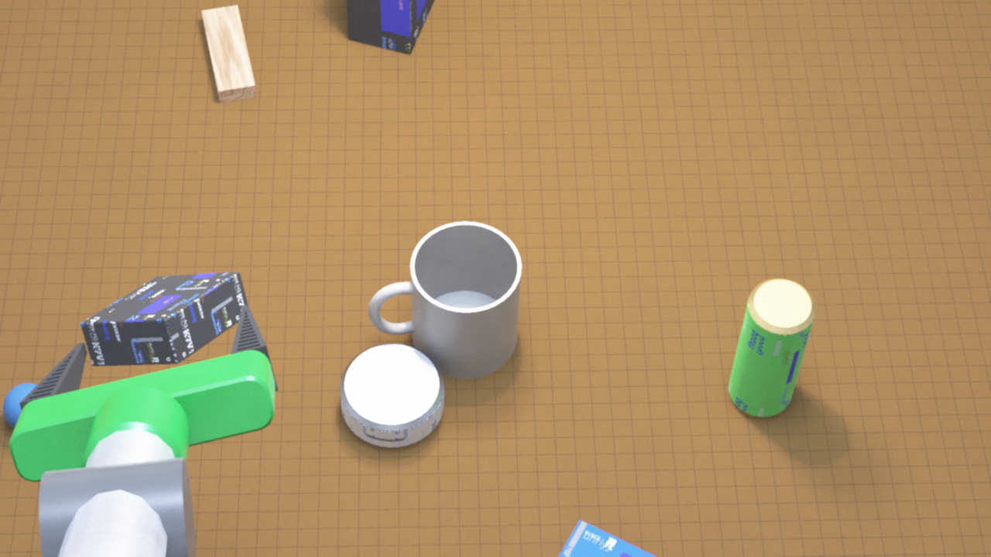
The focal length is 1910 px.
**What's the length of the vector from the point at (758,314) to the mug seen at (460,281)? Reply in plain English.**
The estimated distance from the mug seen at (460,281) to the point at (758,314) is 0.9 ft.

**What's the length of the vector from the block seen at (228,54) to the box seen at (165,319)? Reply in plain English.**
The estimated distance from the box seen at (165,319) to the block seen at (228,54) is 2.2 ft.

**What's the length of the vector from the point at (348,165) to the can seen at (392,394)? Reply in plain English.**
The estimated distance from the can seen at (392,394) to the point at (348,165) is 0.9 ft.

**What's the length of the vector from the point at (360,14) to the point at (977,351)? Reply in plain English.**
The estimated distance from the point at (977,351) to the point at (360,14) is 2.1 ft.

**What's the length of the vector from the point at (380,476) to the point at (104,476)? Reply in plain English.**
The estimated distance from the point at (104,476) to the point at (380,476) is 2.3 ft.

